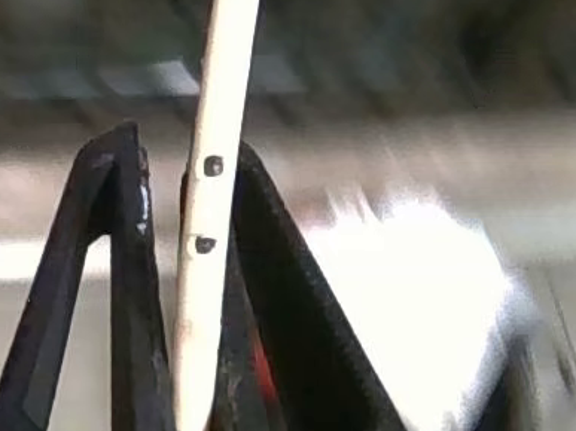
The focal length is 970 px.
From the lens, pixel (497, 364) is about 116.3 cm away.
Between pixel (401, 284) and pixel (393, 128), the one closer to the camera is pixel (401, 284).
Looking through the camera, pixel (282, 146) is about 130.8 cm away.
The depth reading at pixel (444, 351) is 109.4 cm.
